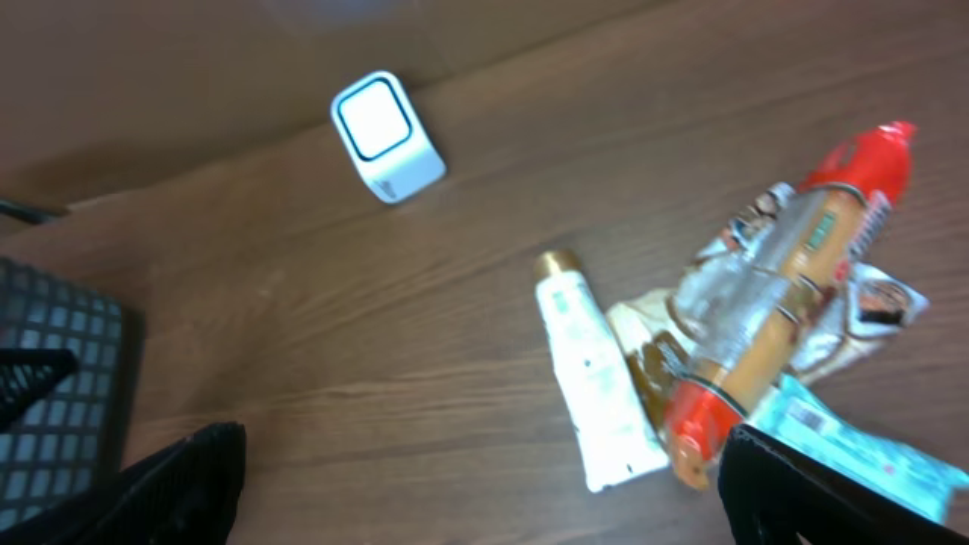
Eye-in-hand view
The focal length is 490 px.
required lateral move for the gold cap at (x=556, y=262): right
the gold cap at (x=556, y=262) distance along gripper axis (m): 0.356
